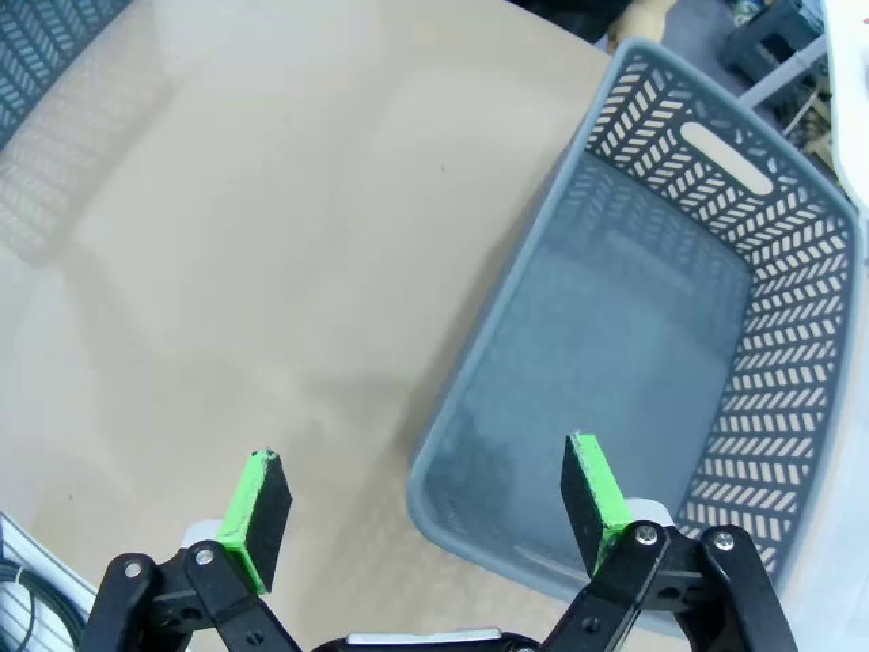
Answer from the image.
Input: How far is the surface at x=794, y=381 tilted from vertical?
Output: Approximately 1 degree
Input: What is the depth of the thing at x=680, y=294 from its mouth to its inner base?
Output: Approximately 12.2 cm
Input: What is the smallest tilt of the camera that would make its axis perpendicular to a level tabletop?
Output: Approximately 13 degrees
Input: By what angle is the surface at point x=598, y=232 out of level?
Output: Approximately 0 degrees
